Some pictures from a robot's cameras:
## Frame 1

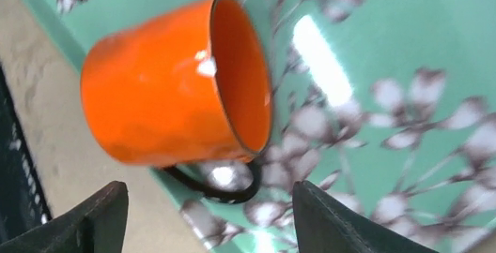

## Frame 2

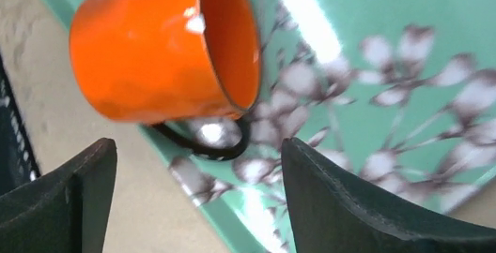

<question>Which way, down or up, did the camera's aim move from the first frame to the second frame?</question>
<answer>down</answer>
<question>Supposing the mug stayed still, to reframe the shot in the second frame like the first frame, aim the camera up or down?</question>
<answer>up</answer>
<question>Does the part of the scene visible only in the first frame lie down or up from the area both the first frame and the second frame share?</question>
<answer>up</answer>
